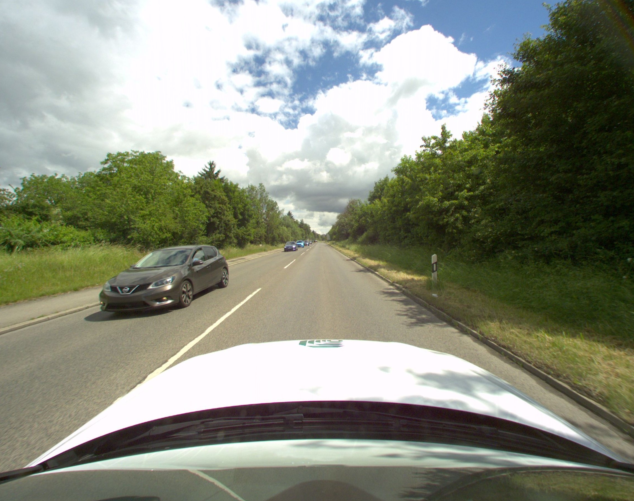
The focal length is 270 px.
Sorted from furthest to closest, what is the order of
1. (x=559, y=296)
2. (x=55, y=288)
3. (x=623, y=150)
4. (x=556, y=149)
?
(x=55, y=288)
(x=556, y=149)
(x=623, y=150)
(x=559, y=296)

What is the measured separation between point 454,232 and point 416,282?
22.4ft

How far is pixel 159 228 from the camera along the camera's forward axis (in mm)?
19805

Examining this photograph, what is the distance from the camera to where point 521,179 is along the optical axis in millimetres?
8427

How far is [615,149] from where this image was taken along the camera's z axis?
5.78 m

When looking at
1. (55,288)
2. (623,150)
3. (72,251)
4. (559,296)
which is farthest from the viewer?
(72,251)

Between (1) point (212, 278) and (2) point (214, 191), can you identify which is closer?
(1) point (212, 278)

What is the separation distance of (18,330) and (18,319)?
100 centimetres

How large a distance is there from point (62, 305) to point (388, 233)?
72.7ft

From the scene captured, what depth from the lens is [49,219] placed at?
90.1ft

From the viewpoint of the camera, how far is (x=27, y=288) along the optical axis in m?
9.73

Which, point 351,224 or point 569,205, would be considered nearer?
point 569,205

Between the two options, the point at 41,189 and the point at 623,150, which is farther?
the point at 41,189

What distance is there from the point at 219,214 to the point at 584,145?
1199 inches

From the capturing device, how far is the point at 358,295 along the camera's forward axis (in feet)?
24.4

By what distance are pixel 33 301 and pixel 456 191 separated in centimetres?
1627

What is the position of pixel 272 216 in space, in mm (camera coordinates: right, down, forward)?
(-10642, -8014, 62941)

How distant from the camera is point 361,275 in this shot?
11353 millimetres

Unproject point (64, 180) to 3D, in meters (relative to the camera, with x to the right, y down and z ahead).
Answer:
(-40.53, -11.12, 42.52)

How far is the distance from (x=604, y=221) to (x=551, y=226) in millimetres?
1311

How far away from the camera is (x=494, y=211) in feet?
34.4

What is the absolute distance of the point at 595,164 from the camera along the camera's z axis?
6.35m

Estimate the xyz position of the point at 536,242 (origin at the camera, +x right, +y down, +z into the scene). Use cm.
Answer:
(750, -30, 917)
